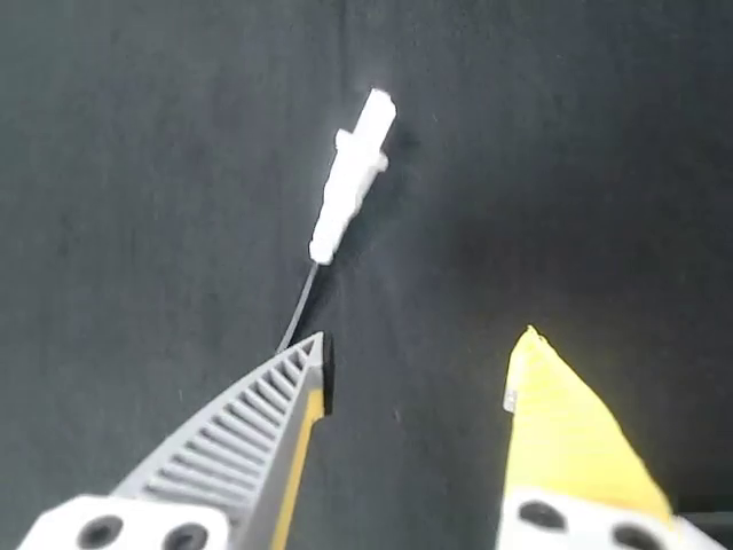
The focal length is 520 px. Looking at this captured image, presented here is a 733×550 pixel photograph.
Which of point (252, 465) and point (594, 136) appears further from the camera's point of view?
point (594, 136)

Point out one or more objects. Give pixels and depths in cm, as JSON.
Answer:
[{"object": "loose two-prong plug", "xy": [349, 178], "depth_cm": 15.5}]

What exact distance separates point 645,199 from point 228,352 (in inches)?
5.63

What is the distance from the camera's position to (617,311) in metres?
0.16

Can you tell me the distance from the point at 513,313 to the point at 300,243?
73 millimetres

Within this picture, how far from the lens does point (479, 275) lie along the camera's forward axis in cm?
16.8

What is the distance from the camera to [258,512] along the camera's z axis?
0.08m

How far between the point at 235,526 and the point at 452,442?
0.367 feet

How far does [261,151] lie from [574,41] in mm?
103

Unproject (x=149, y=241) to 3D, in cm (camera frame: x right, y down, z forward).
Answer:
(-7.1, -1.0, 18.1)

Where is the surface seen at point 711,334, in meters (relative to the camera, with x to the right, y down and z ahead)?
(0.110, 0.020, 0.160)

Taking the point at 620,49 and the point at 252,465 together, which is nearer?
the point at 252,465

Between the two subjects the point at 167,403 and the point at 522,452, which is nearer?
the point at 522,452

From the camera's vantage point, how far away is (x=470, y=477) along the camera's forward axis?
6.84 inches

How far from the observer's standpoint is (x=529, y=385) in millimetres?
106

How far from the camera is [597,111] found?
15.9cm

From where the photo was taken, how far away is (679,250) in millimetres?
160

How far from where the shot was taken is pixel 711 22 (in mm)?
153
